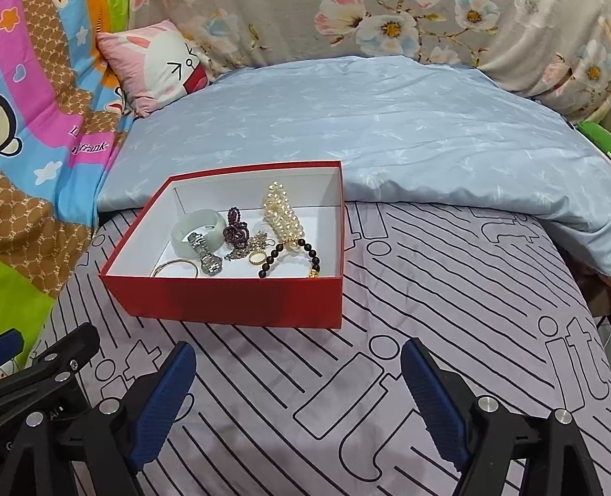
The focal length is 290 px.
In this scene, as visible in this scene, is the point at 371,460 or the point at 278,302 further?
the point at 278,302

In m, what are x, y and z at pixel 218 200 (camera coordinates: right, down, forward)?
(-0.117, -0.065, 0.384)

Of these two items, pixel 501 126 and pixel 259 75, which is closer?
pixel 501 126

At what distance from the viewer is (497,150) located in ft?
1.38

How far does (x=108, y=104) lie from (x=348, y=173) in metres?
0.70

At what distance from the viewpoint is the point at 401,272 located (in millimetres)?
285

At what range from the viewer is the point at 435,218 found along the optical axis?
34.1cm

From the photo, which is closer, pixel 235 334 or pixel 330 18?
pixel 235 334

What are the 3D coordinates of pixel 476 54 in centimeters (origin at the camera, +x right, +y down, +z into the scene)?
(61.9, -71.4, 77.1)

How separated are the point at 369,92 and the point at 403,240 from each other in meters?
0.52

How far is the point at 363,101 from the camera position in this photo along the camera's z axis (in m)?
0.60

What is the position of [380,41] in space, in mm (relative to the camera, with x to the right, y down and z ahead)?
(266, -733, 839)

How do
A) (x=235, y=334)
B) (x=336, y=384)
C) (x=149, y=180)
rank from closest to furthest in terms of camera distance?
(x=336, y=384), (x=235, y=334), (x=149, y=180)

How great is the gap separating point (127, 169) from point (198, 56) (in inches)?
27.63

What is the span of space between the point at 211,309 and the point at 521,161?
0.52 meters

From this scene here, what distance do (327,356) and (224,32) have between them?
3.646 feet

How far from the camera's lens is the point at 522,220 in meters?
0.34

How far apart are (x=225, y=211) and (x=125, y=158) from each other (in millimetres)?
320

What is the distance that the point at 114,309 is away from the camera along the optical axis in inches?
11.03

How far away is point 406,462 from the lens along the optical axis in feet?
0.52

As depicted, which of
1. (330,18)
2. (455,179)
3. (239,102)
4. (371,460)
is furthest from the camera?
(330,18)

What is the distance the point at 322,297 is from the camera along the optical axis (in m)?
0.22

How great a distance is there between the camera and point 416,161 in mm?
384
